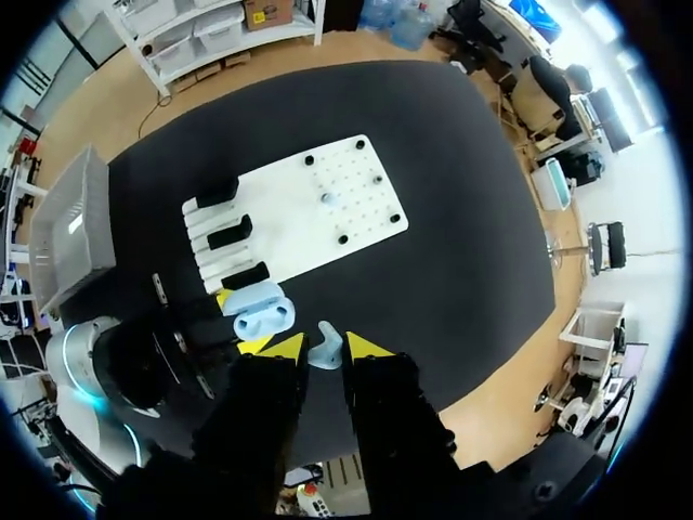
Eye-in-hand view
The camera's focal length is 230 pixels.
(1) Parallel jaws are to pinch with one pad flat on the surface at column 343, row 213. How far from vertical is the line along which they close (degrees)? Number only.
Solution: 0
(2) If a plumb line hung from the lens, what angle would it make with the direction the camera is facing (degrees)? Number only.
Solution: 10
